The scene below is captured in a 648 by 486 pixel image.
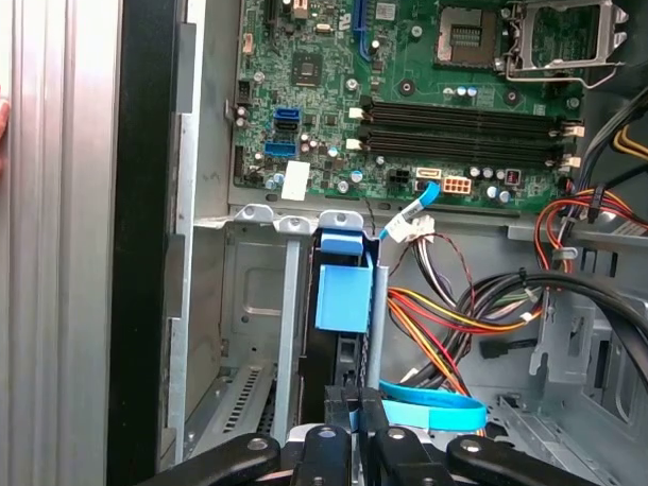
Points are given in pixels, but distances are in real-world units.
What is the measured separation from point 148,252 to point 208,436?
11.8 centimetres

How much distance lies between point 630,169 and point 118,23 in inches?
15.66

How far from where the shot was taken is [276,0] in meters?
0.291

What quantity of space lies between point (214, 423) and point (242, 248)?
0.134m

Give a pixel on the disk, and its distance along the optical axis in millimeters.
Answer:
(344, 292), 168 millimeters

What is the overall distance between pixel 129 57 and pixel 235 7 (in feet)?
0.565

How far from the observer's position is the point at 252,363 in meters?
0.324

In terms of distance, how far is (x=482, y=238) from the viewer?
12.54 inches

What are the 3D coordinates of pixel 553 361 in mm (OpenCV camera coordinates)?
(149, 77, 269)

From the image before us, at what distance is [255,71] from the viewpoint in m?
0.297

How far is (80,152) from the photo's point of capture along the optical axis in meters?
0.323

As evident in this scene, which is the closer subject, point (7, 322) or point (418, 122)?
point (418, 122)

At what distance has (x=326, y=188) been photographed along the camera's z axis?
0.992 ft

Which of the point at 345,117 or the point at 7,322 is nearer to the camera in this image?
the point at 345,117

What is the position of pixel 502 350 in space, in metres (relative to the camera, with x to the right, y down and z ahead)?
(0.139, 0.084, 0.323)

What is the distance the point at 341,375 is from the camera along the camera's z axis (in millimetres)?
175

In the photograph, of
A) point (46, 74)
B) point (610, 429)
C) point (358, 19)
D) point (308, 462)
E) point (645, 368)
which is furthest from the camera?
point (46, 74)

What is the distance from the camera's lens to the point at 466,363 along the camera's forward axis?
1.082ft
